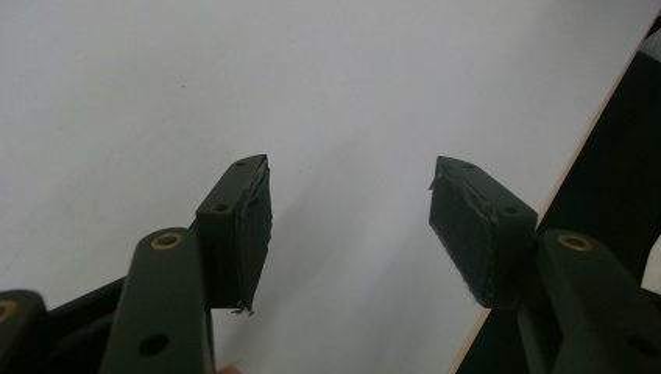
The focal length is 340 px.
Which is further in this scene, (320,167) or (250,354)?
(320,167)

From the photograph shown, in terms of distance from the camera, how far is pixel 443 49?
0.581 ft

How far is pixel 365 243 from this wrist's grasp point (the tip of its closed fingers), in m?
0.047

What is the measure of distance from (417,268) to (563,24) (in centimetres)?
17.1

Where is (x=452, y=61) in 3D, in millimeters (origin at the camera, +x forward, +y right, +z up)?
(176, 64, 66)

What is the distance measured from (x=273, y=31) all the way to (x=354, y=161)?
0.075 meters

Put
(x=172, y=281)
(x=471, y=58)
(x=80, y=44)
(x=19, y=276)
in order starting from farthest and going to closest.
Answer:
(x=471, y=58), (x=80, y=44), (x=19, y=276), (x=172, y=281)

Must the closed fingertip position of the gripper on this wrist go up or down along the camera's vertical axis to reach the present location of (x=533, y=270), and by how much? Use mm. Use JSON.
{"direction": "down", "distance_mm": 23}

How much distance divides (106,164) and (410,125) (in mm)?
133

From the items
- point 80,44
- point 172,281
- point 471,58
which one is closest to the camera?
point 172,281

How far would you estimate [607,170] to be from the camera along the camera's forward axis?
0.255 meters

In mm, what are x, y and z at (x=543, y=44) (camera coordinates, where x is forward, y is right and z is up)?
(189, 120, 81)

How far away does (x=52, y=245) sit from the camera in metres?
0.125

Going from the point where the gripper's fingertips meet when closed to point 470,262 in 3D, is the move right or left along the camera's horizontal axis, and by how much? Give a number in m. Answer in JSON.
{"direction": "right", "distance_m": 0.031}

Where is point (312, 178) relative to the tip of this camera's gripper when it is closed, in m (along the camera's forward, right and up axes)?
(0.040, -0.013, -0.001)

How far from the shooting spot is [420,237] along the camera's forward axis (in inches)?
5.85

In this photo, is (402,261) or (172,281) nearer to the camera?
(172,281)

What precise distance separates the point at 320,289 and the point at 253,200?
0.064 meters

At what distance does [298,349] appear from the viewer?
129 millimetres

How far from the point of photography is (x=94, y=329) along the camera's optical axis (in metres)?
0.066

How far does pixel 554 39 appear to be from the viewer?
19.1cm

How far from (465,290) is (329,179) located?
7.6 cm

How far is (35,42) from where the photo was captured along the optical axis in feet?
0.469

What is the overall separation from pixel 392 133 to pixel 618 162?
21.5cm

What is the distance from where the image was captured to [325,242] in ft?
0.464

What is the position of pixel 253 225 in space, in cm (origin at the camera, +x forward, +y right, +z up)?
(8.7, -2.0, -1.0)
